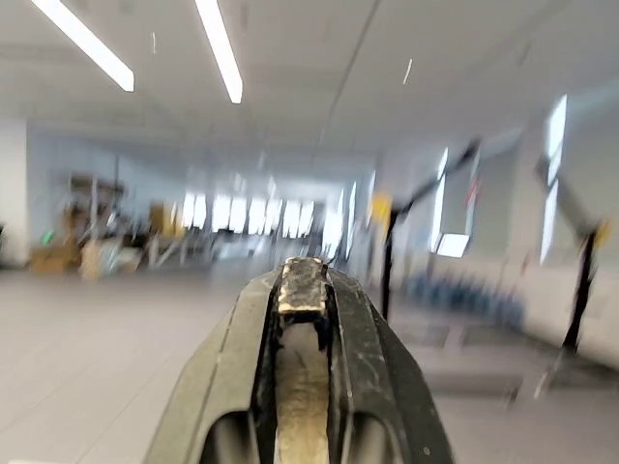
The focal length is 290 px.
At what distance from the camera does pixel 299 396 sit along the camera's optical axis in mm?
72

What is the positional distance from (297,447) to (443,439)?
0.136ft

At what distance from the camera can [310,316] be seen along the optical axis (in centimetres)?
6.8

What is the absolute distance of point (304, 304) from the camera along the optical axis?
70mm

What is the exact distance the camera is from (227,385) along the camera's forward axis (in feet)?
0.18

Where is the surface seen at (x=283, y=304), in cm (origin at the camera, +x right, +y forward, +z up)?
(-0.6, 7.0, -1.3)

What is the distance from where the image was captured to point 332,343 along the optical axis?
2.63 inches

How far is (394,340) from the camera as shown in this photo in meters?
0.06

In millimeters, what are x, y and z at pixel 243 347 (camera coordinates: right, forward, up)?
(-14, 61, -20)

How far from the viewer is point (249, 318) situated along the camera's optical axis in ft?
0.23

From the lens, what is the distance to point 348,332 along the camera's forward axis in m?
0.06

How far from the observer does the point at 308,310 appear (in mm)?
68

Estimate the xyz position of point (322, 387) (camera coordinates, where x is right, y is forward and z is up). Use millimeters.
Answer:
(3, 71, -32)
